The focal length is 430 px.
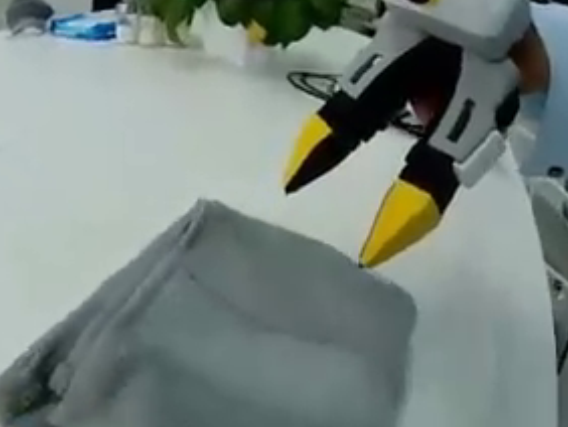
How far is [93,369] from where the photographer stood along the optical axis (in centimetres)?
16.1

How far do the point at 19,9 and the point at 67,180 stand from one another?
2.601ft

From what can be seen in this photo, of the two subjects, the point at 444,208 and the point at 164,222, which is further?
the point at 164,222

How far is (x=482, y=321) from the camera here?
0.33 metres

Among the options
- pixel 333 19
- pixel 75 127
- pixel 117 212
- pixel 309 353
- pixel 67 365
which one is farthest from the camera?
pixel 333 19

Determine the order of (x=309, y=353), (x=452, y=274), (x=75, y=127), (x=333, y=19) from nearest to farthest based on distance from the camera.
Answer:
(x=309, y=353), (x=452, y=274), (x=75, y=127), (x=333, y=19)

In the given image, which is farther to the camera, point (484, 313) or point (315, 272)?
point (484, 313)

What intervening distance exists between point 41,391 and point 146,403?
0.166 feet

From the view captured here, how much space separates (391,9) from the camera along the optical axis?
224 mm

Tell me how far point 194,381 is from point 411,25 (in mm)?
223

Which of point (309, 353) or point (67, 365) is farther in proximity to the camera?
point (309, 353)

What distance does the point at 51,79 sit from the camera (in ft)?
1.82

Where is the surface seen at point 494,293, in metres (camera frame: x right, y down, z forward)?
(0.207, 0.062, 0.371)

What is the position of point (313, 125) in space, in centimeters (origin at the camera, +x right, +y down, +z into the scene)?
(1.9, -5.3, 25.7)

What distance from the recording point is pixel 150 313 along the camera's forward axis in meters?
0.19

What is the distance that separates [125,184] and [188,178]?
0.191ft

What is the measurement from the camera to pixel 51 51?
0.70m

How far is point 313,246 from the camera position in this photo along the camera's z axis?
25.3cm

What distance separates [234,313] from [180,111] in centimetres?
37.0

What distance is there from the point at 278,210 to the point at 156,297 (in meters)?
0.19

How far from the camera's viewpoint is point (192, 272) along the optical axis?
8.56 inches

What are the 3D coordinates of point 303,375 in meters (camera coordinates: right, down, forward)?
(0.011, 0.070, 0.180)

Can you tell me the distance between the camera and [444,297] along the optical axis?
34.1 centimetres
